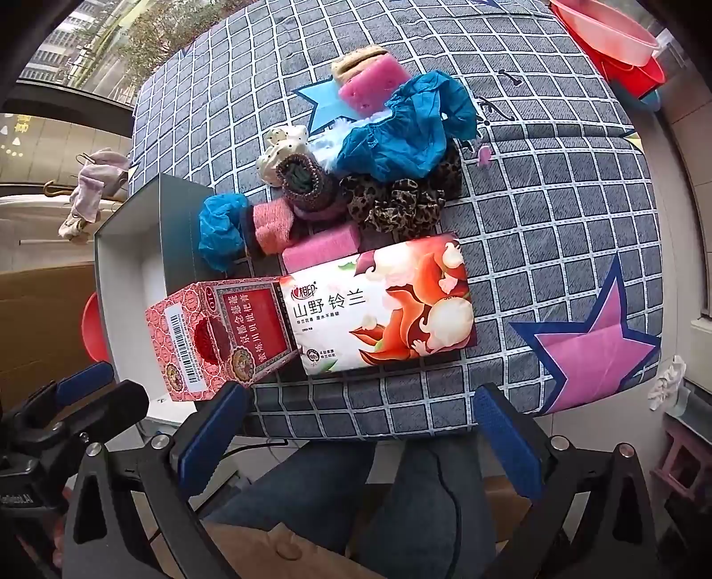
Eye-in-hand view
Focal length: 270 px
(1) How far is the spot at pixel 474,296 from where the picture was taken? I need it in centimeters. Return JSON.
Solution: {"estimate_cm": 25.0}
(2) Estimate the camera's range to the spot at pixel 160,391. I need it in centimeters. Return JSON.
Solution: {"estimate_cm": 35.4}
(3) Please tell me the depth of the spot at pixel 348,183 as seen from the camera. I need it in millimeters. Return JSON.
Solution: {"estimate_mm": 216}
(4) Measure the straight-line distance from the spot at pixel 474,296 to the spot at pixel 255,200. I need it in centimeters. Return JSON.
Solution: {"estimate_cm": 26.3}
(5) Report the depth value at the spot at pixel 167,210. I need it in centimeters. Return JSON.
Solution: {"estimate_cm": 22.3}
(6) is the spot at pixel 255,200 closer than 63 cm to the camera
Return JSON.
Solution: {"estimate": true}
